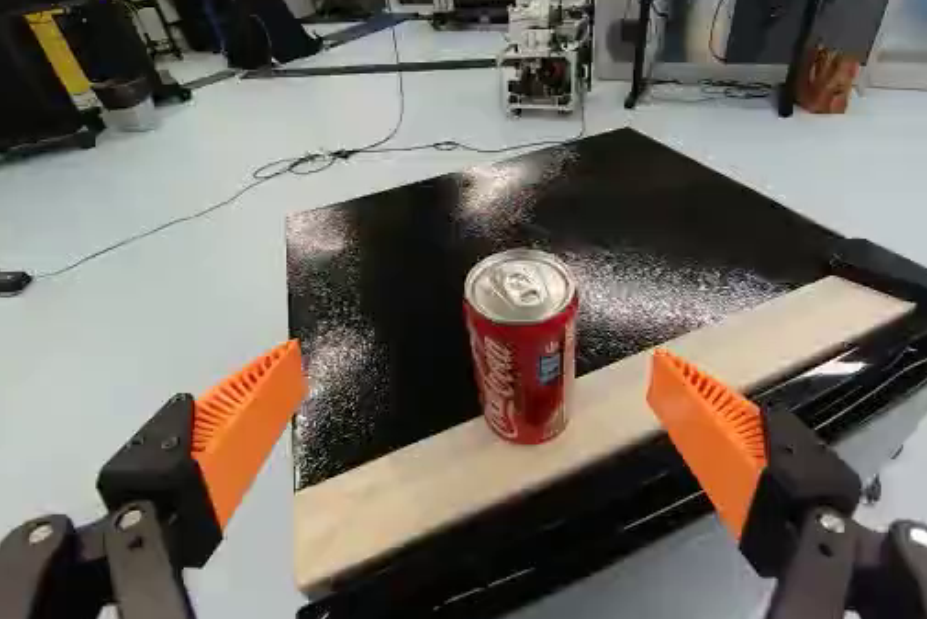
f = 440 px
<question>How wide is the red can at (522,292), for grasping purposes?</question>
<answer>around 51 mm</answer>
<question>Okay, and how long is the red can at (522,292)?</question>
<answer>around 111 mm</answer>
<question>Can you estimate how far the pale wooden strip at (355,518) is from the red can at (522,292)?</question>
<answer>around 153 mm</answer>
